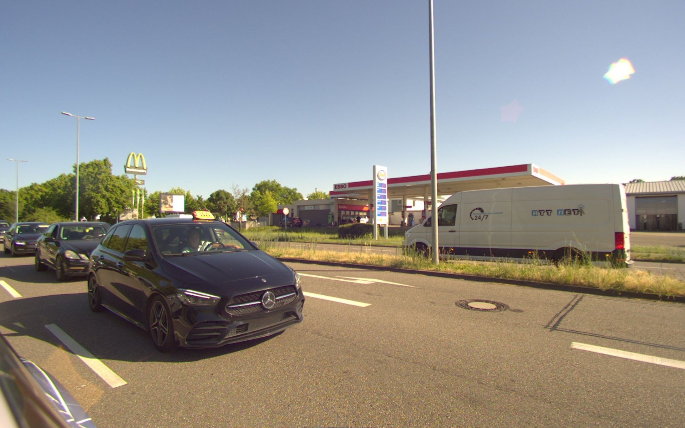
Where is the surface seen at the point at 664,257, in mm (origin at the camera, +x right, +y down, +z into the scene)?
(7709, 1020, 8374)

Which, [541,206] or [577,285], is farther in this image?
[541,206]

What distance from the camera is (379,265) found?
10.4 meters

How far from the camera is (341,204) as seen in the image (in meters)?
56.0

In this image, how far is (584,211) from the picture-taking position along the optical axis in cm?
945

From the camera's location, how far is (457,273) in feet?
28.5

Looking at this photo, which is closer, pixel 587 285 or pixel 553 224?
pixel 587 285

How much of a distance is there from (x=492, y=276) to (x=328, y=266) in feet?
15.6

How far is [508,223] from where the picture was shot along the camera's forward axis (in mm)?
10689

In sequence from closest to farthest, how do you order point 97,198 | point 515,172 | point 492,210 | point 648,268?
point 648,268 < point 492,210 < point 515,172 < point 97,198

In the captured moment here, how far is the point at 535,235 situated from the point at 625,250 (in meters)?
2.01

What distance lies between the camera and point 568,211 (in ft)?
31.8

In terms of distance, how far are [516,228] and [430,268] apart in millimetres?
3178

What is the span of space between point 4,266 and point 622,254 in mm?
19237

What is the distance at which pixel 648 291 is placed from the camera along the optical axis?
21.0 feet

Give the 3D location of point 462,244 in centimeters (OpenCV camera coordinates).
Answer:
(407, 99, 1152)

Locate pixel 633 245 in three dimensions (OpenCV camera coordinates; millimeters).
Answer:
(7270, 774, 8741)

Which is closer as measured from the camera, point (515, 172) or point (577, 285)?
point (577, 285)

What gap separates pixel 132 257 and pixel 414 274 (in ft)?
22.2

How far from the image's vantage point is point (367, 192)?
46.4 m

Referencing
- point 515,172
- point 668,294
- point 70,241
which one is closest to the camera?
point 668,294

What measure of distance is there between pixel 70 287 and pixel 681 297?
12.1m

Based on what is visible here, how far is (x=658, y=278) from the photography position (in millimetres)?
6714
